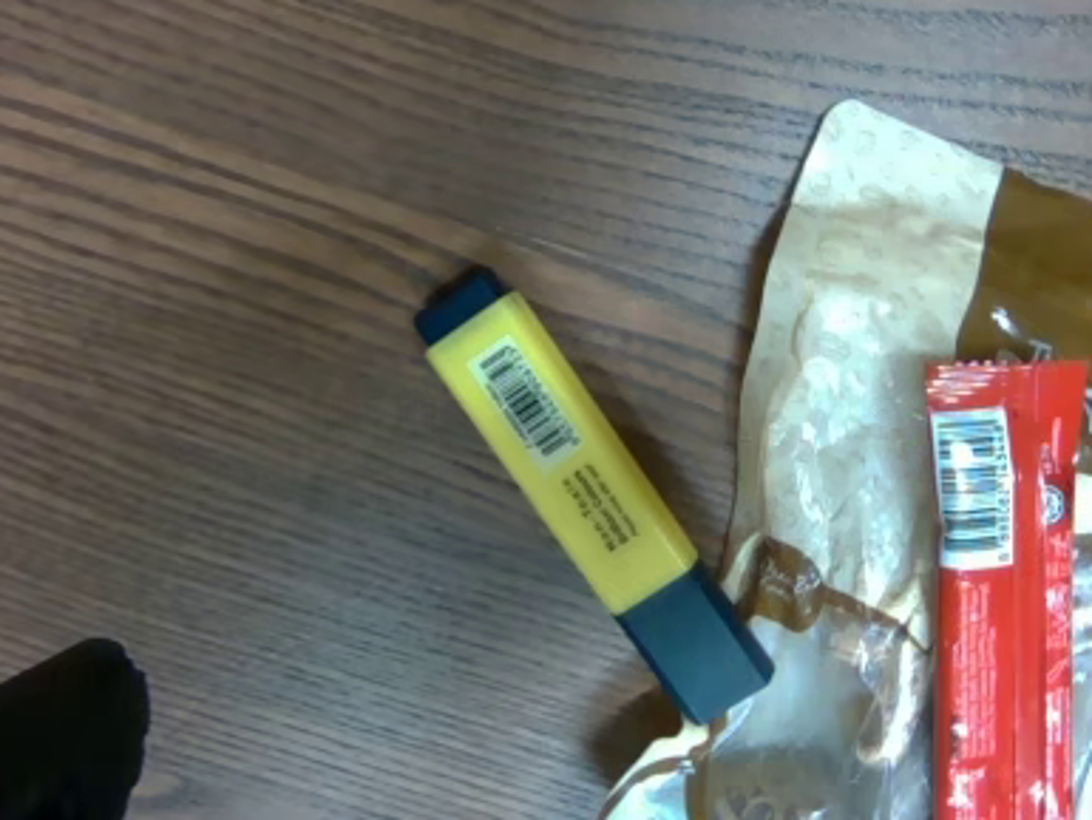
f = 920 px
**Question:** how long is the thing, the yellow highlighter
**Answer:** About 11.6 centimeters

**Question:** Width across the yellow highlighter, please.
**Answer:** About 2.4 centimeters

**Question:** how far the yellow highlighter @ (497, 361) from the snack pouch @ (945, 262)
**Answer:** About 10.1 centimeters

